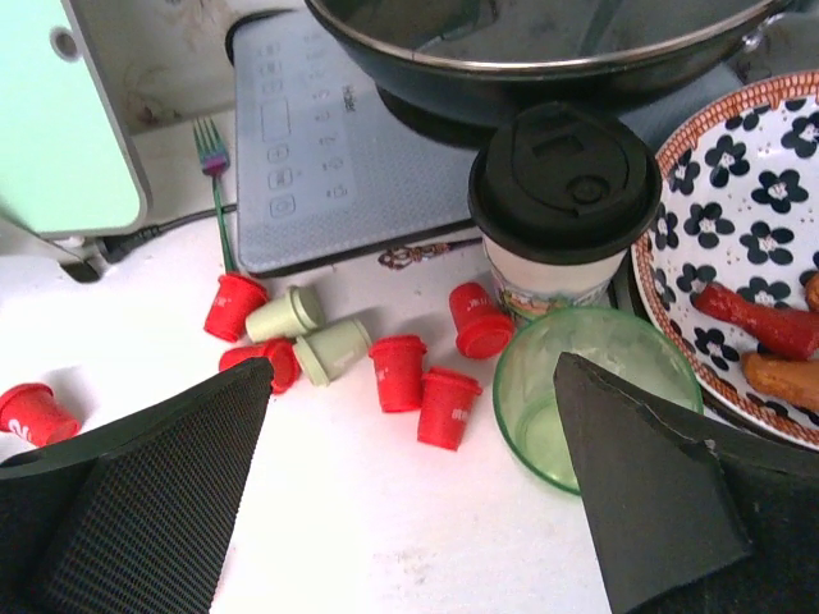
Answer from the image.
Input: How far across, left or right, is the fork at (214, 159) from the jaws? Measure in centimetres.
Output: It comes to 16.7 cm left.
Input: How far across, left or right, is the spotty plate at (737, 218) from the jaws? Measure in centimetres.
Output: It comes to 19.4 cm right.
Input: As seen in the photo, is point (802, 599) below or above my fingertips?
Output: Point (802, 599) appears below the fingertips in the photo.
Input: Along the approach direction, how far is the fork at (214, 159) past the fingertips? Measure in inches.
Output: Estimated 11.7 in.
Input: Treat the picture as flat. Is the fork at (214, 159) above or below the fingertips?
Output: The fork at (214, 159) appears above the fingertips in the picture.
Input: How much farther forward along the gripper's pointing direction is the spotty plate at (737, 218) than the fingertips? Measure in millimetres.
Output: Something like 145 mm.
